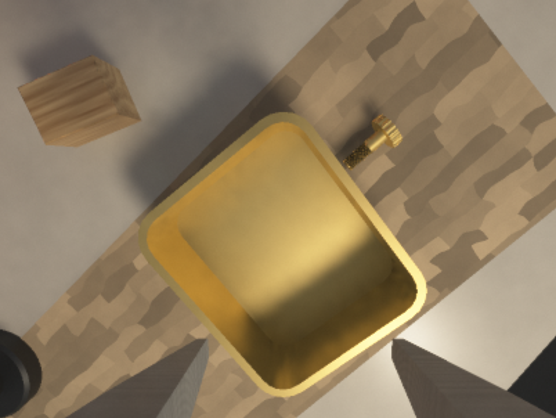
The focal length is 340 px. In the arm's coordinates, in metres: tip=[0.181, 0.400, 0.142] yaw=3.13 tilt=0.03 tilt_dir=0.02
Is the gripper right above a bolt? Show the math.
Bolt: at (371, 144)
Where the gripper would land: (296, 248)
Gap right in the image: about 0.060 m
Gap up in the image: about 0.093 m
Image right, in the arm's axes = (cos(yaw), sin(yaw)) = (cos(3.13), sin(3.13)) = (-1.000, 0.012)
Image up, in the arm's axes = (-sin(yaw), cos(yaw)) = (-0.012, -1.000)
Move = gap right * image right + gap up * image up = 0.060 * (-1.000, 0.012) + 0.093 * (-0.012, -1.000) = (-0.061, -0.092) m
Target = tip + move = (0.181, 0.400) + (-0.061, -0.092) = (0.120, 0.308) m
Distance to move = sqrt((-0.061)^2 + (-0.092)^2) = 0.110 m
Lined up (within 0.02 m)? 0.110 >= 0.02, so no
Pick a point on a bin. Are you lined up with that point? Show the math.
Bin: at (282, 256)
Where the gripper would land: (296, 248)
Gap right in the image: about -0.013 m
Gap up in the image: about -0.008 m
Image right, in the arm's axes = (cos(yaw), sin(yaw)) = (cos(3.13), sin(3.13)) = (-1.000, 0.012)
Image up, in the arm's axes = (-sin(yaw), cos(yaw)) = (-0.012, -1.000)
Move = gap right * image right + gap up * image up = -0.013 * (-1.000, 0.012) + (-0.008) * (-0.012, -1.000) = (0.013, 0.008) m
Target = tip + move = (0.181, 0.400) + (0.013, 0.008) = (0.194, 0.408) m
Distance to move = sqrt(0.013^2 + 0.008^2) = 0.015 m
Lined up (within 0.02 m)? 0.015 < 0.02, so yes
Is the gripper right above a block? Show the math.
Block: at (79, 103)
Where the gripper would land: (296, 248)
Gap right in the image: about -0.167 m
Gap up in the image: about 0.121 m
Image right, in the arm's axes = (cos(yaw), sin(yaw)) = (cos(3.13), sin(3.13)) = (-1.000, 0.012)
Image up, in the arm's axes = (-sin(yaw), cos(yaw)) = (-0.012, -1.000)
Move = gap right * image right + gap up * image up = -0.167 * (-1.000, 0.012) + 0.121 * (-0.012, -1.000) = (0.166, -0.123) m
Target = tip + move = (0.181, 0.400) + (0.166, -0.123) = (0.347, 0.277) m
Distance to move = sqrt(0.166^2 + (-0.123)^2) = 0.207 m
Lined up (within 0.02 m)? 0.207 >= 0.02, so no
